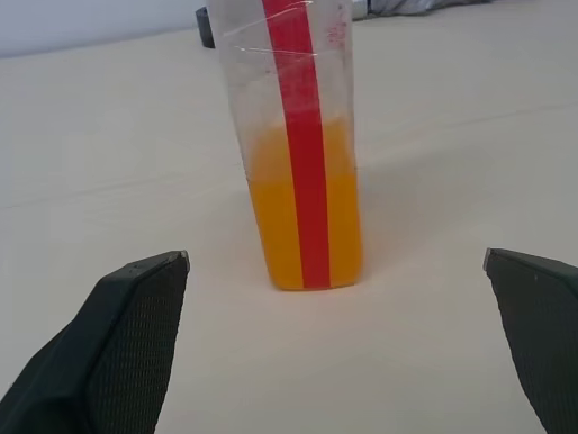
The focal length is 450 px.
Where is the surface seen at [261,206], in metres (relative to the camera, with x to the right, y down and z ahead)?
(-0.010, -0.004, 0.172)

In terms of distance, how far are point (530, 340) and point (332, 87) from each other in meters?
0.099

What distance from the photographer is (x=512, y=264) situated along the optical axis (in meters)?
0.091

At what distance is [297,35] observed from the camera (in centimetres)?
13.9

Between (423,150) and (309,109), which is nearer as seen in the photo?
(309,109)

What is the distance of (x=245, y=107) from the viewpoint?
0.152 metres

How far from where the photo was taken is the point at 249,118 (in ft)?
0.506

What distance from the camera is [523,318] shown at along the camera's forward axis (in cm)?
8.6

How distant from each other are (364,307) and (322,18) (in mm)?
105

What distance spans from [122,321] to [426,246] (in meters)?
0.156

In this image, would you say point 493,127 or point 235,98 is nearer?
point 235,98

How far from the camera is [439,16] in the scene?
50.5cm

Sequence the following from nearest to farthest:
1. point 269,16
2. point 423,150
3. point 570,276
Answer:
point 570,276
point 269,16
point 423,150

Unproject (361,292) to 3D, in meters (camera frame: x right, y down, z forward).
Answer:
(0.030, 0.031, 0.180)

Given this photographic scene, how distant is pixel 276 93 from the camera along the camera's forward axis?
148 mm

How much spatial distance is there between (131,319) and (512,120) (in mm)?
282

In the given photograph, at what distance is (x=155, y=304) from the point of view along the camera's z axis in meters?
0.082

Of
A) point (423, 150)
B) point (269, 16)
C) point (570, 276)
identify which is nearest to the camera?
point (570, 276)

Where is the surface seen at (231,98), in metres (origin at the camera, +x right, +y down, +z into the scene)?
(-0.020, -0.040, 0.153)

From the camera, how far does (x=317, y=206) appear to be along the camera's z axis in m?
0.170

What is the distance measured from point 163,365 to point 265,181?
9.3cm

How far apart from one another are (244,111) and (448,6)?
1.585 ft

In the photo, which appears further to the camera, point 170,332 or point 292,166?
point 292,166
